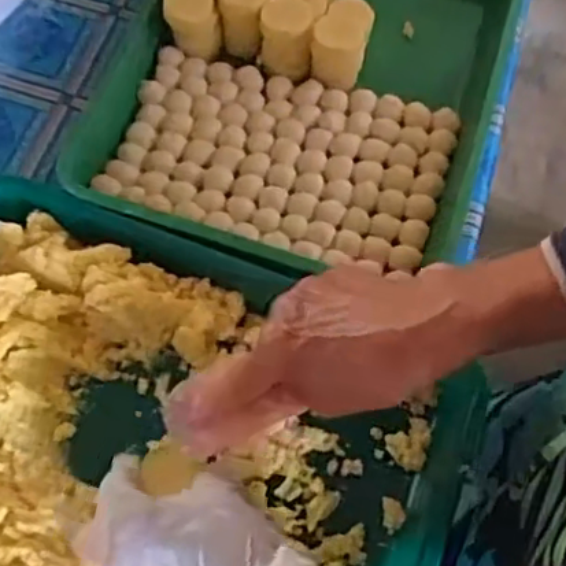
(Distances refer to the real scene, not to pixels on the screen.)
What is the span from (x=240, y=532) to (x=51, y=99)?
14.71 inches

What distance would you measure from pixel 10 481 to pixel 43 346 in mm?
84

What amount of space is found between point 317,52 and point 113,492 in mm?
343

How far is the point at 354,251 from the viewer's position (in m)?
0.552

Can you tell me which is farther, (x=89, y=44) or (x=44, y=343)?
(x=89, y=44)

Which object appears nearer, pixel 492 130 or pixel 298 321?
pixel 298 321

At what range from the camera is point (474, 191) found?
1.955 ft

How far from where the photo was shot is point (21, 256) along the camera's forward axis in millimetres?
518

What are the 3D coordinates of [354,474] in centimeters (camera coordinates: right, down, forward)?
(4.5, 12.1, 50.4)

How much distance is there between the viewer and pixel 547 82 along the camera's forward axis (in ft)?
4.896

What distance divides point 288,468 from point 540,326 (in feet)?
0.634

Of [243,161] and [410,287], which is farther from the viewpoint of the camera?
[243,161]

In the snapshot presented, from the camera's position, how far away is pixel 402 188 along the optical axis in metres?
0.574

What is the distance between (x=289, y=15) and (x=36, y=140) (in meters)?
0.207

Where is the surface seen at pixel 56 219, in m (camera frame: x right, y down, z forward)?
(-0.150, -0.042, 0.529)

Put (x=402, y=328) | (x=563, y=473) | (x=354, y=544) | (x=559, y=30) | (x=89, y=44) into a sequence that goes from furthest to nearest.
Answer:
1. (x=559, y=30)
2. (x=89, y=44)
3. (x=354, y=544)
4. (x=563, y=473)
5. (x=402, y=328)

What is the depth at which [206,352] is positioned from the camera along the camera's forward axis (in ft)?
1.712

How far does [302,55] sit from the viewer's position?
1.987 feet

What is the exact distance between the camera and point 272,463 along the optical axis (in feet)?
1.607

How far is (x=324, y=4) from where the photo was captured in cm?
60.0

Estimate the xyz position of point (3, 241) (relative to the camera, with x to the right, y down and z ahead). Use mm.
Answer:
(-182, -27, 518)

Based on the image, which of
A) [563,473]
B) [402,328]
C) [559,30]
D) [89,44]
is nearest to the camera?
[402,328]
